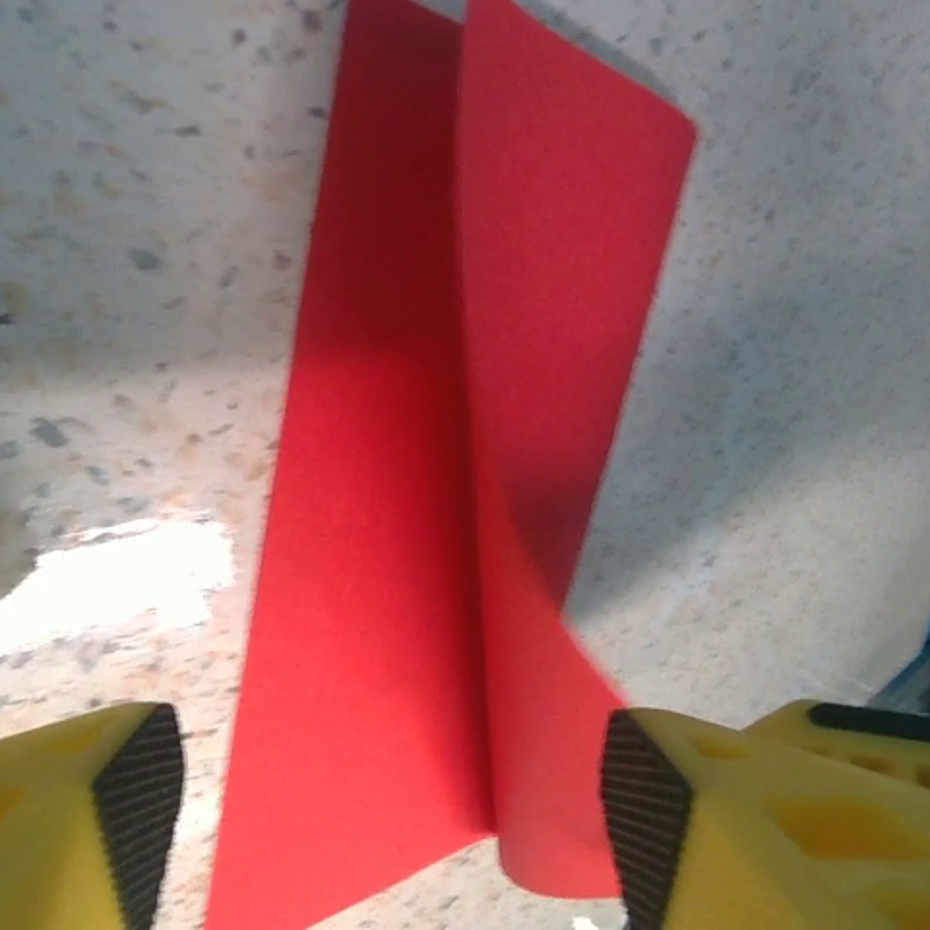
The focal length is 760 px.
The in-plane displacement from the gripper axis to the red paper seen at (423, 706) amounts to 0.7cm right and 5.6cm down.
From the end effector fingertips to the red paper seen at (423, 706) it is 8.5cm.
